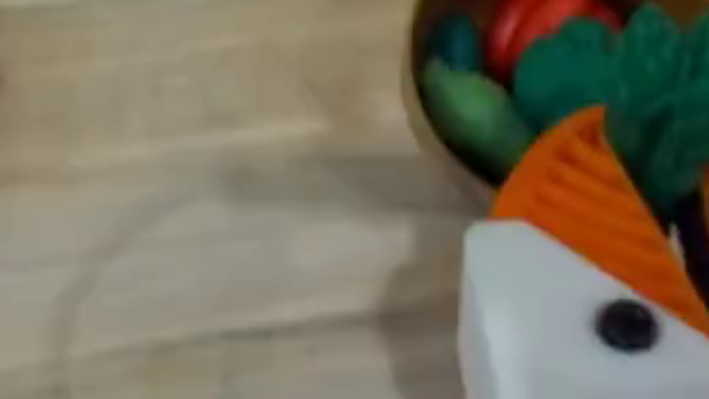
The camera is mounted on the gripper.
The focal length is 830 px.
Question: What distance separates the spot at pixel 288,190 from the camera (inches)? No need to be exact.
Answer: 17

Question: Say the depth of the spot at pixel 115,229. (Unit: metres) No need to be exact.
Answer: 0.44

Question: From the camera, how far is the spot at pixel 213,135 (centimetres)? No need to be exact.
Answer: 45

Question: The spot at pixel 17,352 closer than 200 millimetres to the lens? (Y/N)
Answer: N

